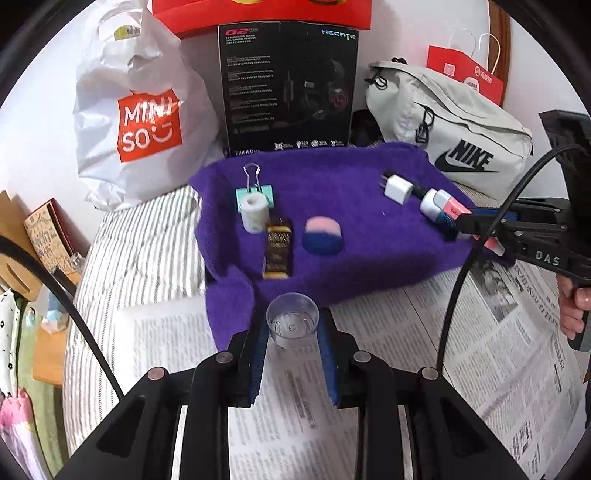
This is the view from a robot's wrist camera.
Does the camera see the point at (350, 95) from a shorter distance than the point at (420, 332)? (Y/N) N
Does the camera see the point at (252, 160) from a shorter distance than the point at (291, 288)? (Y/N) N
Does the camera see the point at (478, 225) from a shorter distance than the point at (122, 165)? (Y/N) Y
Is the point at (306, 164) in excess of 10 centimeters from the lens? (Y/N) Y
